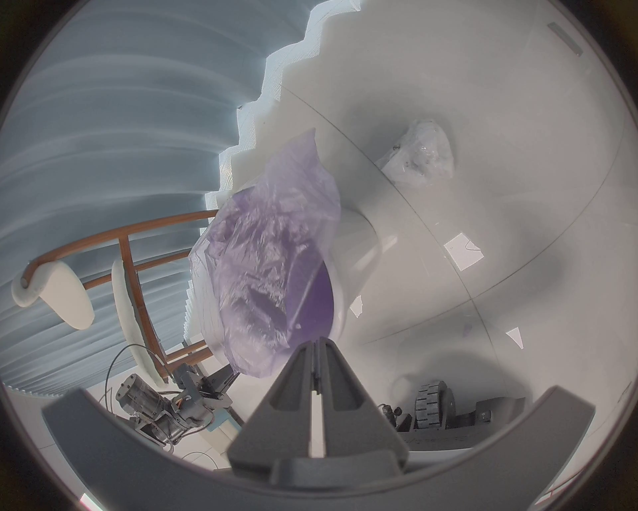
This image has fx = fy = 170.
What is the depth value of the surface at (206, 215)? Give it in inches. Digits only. 19.9
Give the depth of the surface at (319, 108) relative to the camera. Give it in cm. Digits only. 32.9
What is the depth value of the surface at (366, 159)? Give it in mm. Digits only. 315
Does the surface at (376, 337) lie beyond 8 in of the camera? Yes.
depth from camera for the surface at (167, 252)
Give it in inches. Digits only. 25.6
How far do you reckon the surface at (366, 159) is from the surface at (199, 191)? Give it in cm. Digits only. 60.2
